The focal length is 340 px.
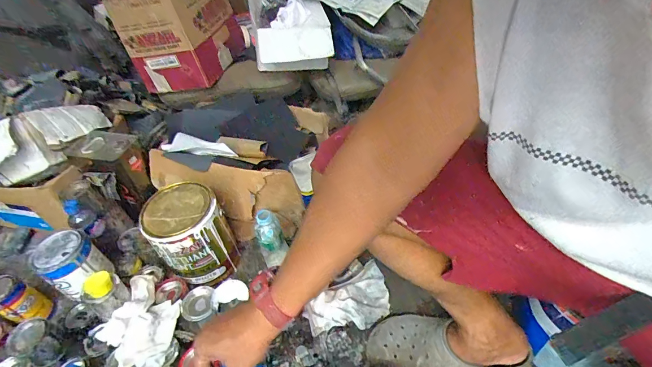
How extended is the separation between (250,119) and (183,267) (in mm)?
533

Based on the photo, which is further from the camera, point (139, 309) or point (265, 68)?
point (265, 68)

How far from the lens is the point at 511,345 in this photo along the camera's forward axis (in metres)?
0.573

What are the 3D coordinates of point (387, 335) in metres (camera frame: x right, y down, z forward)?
(0.119, 0.294, 0.668)

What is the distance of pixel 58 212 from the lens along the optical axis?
0.931m

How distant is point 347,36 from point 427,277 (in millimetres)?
821

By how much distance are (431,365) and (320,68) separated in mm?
857

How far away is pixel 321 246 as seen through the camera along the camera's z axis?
379 millimetres

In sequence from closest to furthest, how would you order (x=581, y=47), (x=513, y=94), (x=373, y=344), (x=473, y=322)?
(x=581, y=47)
(x=513, y=94)
(x=473, y=322)
(x=373, y=344)

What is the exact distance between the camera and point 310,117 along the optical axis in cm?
103.0

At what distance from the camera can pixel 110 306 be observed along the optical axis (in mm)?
683

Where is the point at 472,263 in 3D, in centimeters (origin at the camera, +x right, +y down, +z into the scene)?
(18.5, 10.2, 43.8)

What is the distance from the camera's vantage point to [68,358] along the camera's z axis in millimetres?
666

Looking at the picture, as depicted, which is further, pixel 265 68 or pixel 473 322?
pixel 265 68

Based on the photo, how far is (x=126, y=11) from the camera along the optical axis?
0.889 meters

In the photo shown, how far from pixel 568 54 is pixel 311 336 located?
2.201 feet

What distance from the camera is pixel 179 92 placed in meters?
1.077

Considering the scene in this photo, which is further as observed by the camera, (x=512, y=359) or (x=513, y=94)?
(x=512, y=359)

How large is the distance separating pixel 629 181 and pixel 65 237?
0.903 meters

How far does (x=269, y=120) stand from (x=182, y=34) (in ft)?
1.114

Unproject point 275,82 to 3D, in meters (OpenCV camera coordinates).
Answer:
(-0.160, -0.318, 1.085)

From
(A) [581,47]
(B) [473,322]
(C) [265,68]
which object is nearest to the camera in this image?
(A) [581,47]

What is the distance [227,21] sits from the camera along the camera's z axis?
110.9cm
